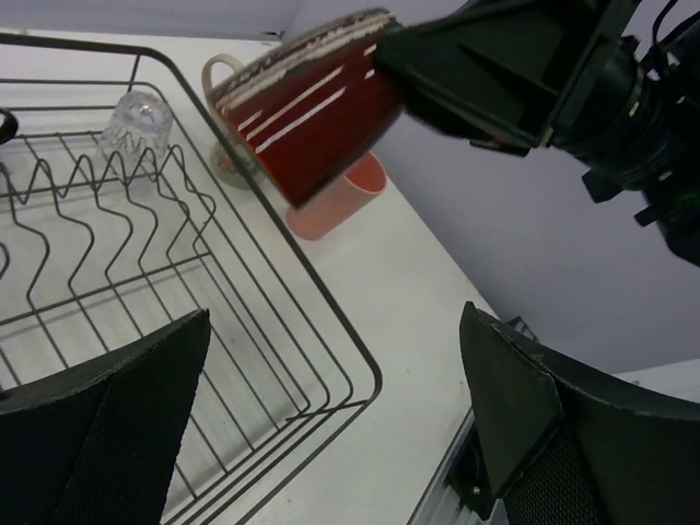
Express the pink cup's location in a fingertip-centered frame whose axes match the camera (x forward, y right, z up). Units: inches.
[14.1, -0.2, 4.5]
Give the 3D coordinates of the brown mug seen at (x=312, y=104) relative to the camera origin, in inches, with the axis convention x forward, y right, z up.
[6.7, -0.7, 2.6]
